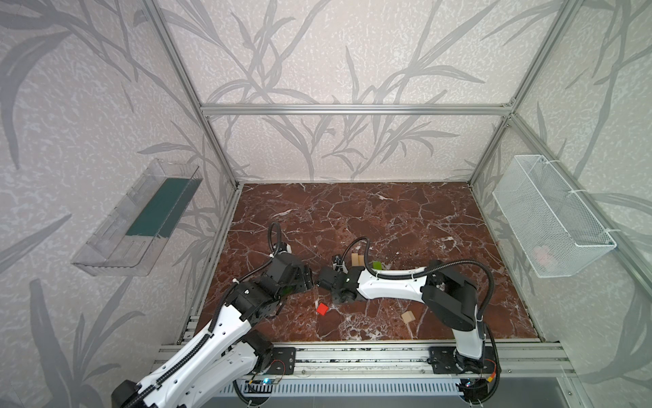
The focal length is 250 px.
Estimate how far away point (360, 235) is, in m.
1.046
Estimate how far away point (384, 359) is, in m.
0.766
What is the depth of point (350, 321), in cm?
82.9
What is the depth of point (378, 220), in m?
1.097
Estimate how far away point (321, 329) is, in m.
0.814
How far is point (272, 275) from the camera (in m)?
0.570
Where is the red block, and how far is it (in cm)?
(322, 308), 84.9 cm
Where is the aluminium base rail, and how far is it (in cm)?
(365, 361), 76.5 cm
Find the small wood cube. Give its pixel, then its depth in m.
(408, 317), 0.826 m
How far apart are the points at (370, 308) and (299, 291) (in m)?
0.302
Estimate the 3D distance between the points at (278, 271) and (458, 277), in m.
0.388
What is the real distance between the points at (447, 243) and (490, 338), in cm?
36.2
